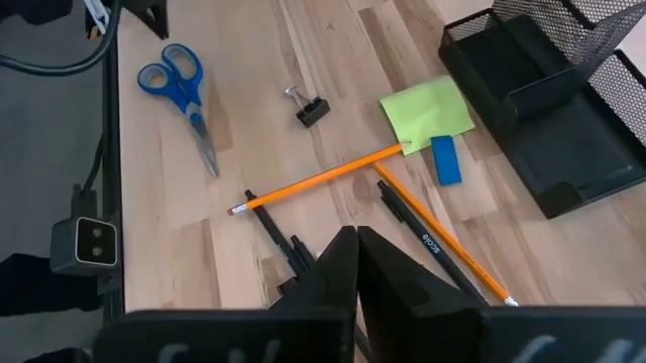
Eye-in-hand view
Going to the small blue block located at (x=447, y=166) after the blue-handled scissors, would the gripper head right or left?
(A) right (B) left
Answer: A
With a barrier placed midway between the small blue block located at (x=447, y=166) and the blue-handled scissors, which side of it in the image, left or right, would the arm reach to grab the blue-handled scissors?
(A) left (B) right
Answer: A
